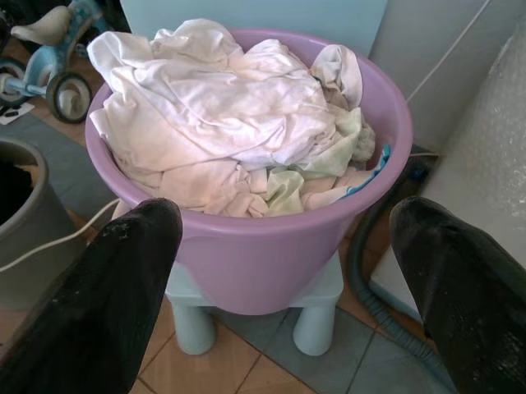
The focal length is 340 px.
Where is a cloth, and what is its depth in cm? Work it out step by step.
Position in the image: (201, 114)
Edge pixels: (94, 123), (360, 113)
Span in pixels = √((360 − 94)² + (123 − 113)²) = 266 px
Actual span ≈ 26.8 cm
Depth = focal length × actual span ÷ span in pixels = 340 × 26.8 ÷ 266 = 34.3 cm
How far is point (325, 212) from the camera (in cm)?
26.1
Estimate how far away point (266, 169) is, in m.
0.338
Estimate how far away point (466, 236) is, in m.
0.073
